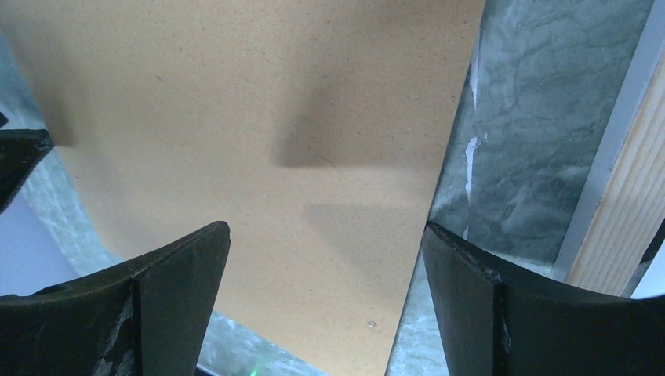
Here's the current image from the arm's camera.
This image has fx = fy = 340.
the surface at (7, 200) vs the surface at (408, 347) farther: surface at (7, 200)
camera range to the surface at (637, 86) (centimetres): 9.2
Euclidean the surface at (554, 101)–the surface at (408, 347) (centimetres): 15.8
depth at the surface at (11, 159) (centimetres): 25.3
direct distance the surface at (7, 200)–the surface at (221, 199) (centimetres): 17.4
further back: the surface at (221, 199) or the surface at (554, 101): surface at (221, 199)
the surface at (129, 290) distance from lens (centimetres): 7.9
